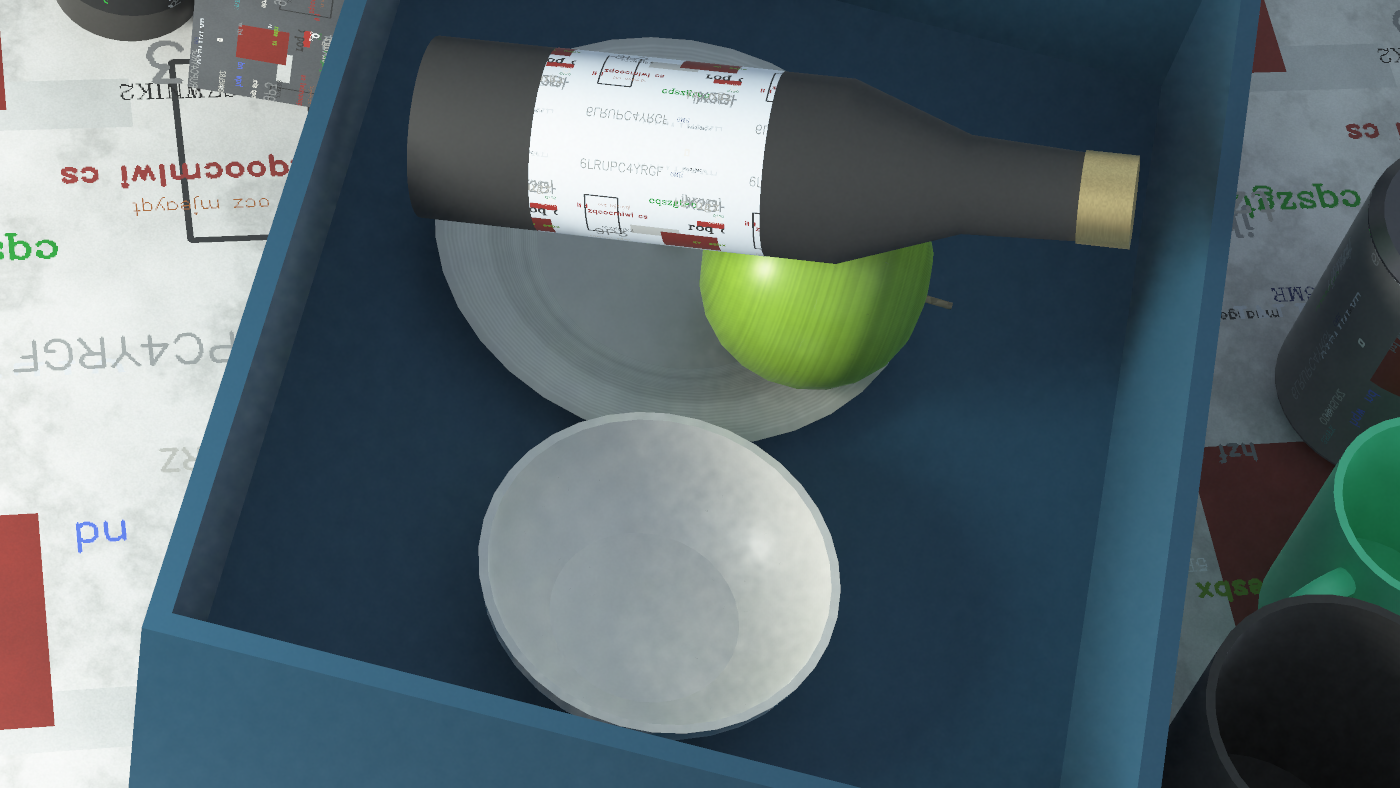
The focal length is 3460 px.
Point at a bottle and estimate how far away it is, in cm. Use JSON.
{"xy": [730, 158], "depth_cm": 108.9}
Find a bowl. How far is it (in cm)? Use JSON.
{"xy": [658, 574], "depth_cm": 116.0}
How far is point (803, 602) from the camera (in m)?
1.14
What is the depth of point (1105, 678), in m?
1.12
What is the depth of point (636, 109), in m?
1.10
